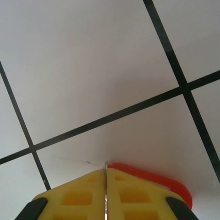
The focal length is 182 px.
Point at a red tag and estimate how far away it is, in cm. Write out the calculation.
Location: (157, 179)
Endpoints: (120, 163), (192, 198)
Span in the image = √((192 - 120)² + (198 - 163)²) = 80 px
Real span ≈ 4.0 cm
Depth = focal length · real span / span in the image = 182 · 4.0 / 80 = 9.1 cm
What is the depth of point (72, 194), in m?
0.07
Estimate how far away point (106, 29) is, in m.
0.10
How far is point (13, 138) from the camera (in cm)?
12.5
